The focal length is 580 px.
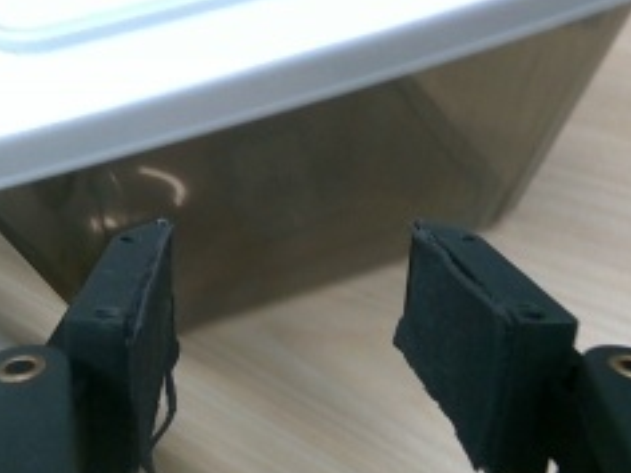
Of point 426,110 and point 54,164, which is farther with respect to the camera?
point 426,110

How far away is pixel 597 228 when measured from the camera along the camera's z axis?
0.262m

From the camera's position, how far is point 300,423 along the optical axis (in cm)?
20.7

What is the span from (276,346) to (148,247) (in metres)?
0.144

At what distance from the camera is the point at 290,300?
23.7cm

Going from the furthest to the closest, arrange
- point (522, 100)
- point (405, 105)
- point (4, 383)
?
point (522, 100) > point (405, 105) > point (4, 383)

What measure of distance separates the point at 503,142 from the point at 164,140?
13.0cm

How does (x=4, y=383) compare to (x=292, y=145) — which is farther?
(x=292, y=145)

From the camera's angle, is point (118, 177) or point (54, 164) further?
point (118, 177)

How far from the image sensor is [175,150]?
5.75 inches

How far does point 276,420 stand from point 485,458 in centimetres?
13.7

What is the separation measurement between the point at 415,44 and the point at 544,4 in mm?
34

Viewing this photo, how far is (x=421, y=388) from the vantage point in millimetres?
216

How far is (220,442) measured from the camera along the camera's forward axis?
0.665 ft

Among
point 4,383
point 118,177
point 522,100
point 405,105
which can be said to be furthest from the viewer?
point 522,100

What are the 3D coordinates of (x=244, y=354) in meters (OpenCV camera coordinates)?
(-0.028, 0.045, 0.224)

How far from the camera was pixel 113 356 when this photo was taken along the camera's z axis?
68mm

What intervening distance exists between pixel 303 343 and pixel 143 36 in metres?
0.136

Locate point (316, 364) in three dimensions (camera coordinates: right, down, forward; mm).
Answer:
(0, 48, 222)

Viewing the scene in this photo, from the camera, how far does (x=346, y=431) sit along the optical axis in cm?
20.6

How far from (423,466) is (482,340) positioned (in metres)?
0.136

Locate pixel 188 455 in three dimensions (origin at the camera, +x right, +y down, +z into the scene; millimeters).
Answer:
(-45, 77, 200)

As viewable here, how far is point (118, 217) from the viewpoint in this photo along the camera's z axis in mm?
159
